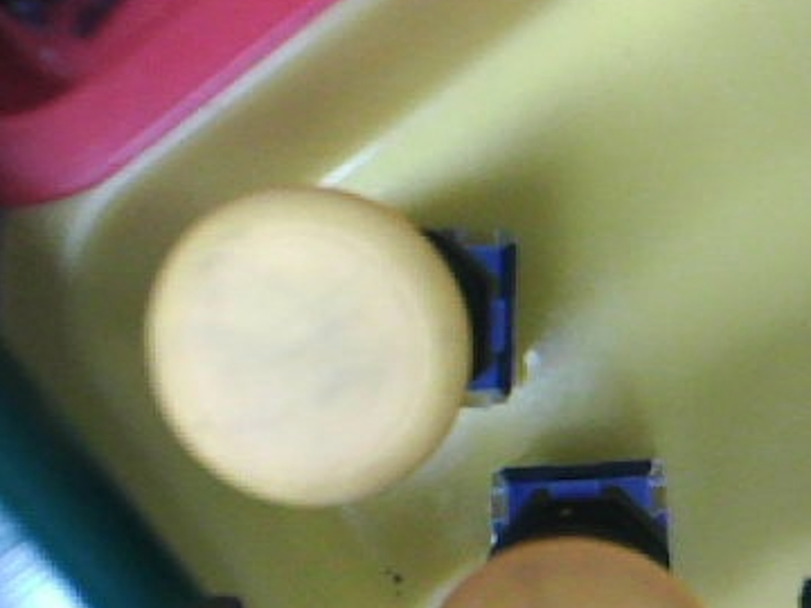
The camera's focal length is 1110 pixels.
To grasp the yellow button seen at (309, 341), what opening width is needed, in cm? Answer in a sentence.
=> The true width of the yellow button seen at (309, 341) is 3.9 centimetres.
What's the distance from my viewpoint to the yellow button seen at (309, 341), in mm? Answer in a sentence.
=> Seen from the camera, the yellow button seen at (309, 341) lies at a depth of 133 millimetres.
